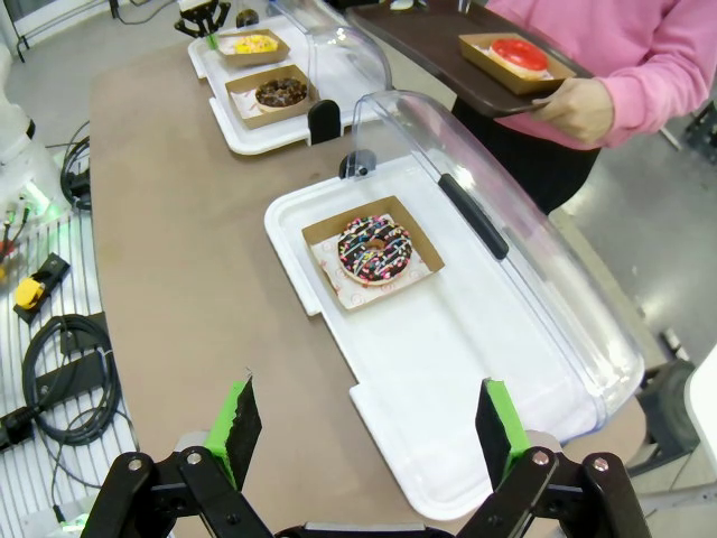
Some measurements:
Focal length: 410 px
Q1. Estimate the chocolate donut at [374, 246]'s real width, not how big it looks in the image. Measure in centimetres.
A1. 9.2

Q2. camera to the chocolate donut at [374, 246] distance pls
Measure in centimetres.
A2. 50.4

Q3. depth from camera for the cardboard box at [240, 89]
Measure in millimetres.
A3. 687

